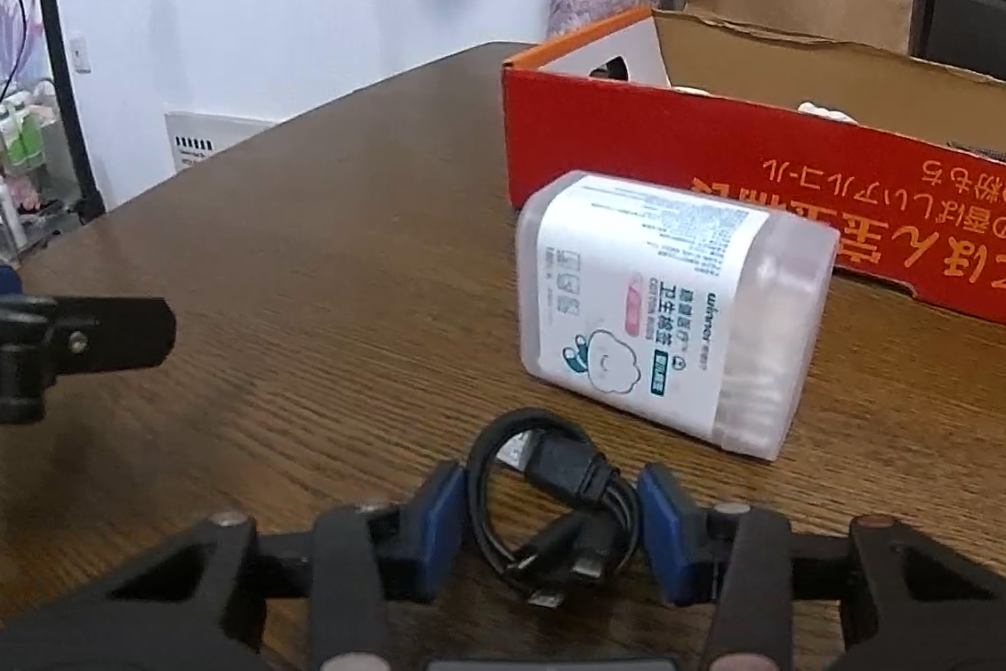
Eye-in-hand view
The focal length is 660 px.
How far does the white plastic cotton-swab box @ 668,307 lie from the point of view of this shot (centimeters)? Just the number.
16.7
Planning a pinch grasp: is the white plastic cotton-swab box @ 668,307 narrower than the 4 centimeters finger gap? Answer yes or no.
No
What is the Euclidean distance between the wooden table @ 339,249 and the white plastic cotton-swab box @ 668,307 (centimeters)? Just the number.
18.0
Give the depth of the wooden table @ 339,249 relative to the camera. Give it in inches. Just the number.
11.5
